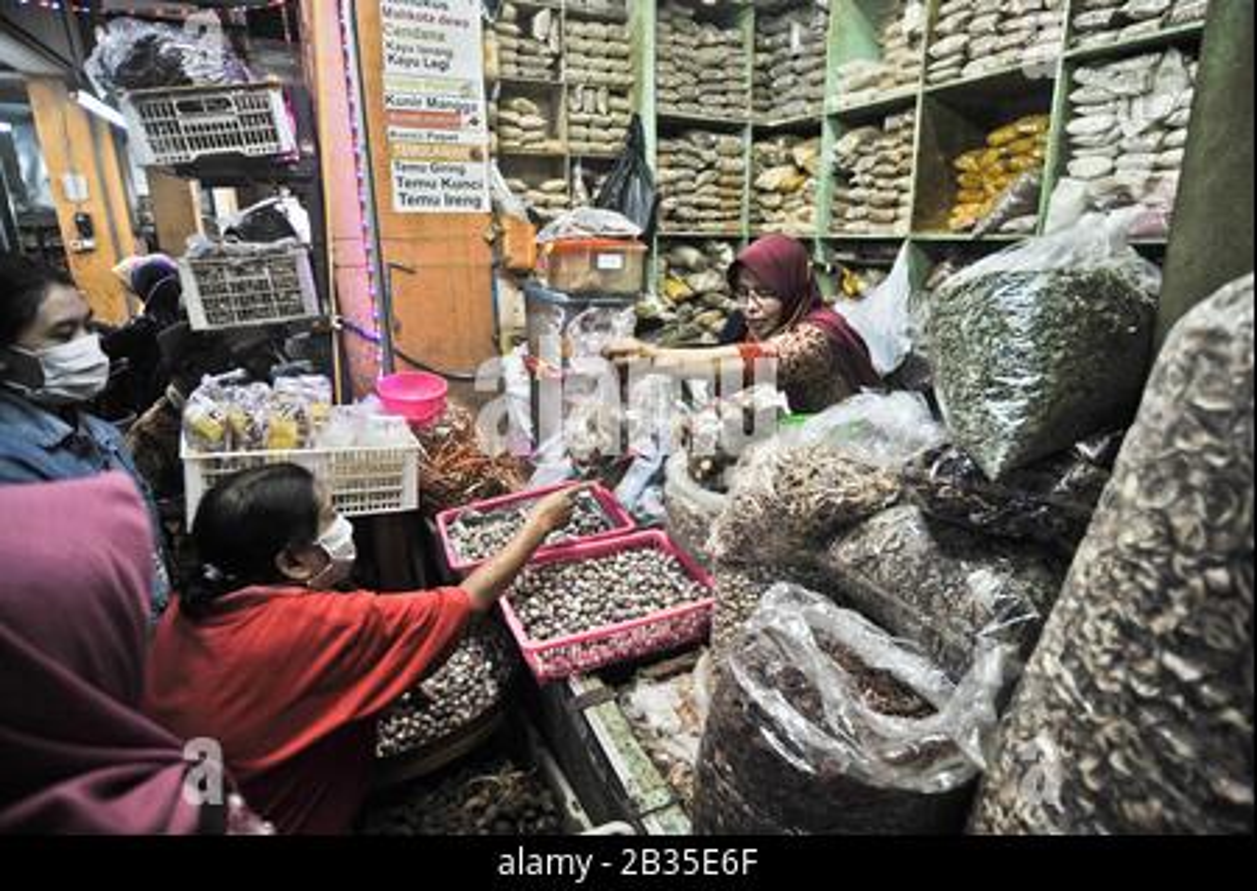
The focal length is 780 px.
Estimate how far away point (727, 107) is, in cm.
385.7
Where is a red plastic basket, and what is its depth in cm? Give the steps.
Pixel: (621, 632)
Opposite edges: (520, 652), (713, 582)
Span in pixels = √((713 − 520)² + (652 − 582)²) = 205 px
Physical span ≈ 40.9 cm
Depth = focal length × physical span ÷ span in pixels = 780 × 40.9 ÷ 205 = 155.6 cm
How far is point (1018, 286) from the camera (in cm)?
97.3
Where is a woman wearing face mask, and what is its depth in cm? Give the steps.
Pixel: (303, 643)
Opposite edges: (219, 738), (560, 492)
Span in pixels = √((560 − 219)² + (738 − 492)²) = 420 px
Physical span ≈ 70.4 cm
Depth = focal length × physical span ÷ span in pixels = 780 × 70.4 ÷ 420 = 130.7 cm
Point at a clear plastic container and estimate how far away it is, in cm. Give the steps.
Pixel: (596, 266)
Opposite edges: (546, 266), (643, 266)
Span in pixels = 643 − 546 = 97 px
Physical span ≈ 33.6 cm
Depth = focal length × physical span ÷ span in pixels = 780 × 33.6 ÷ 97 = 270.2 cm
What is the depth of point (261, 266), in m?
2.325
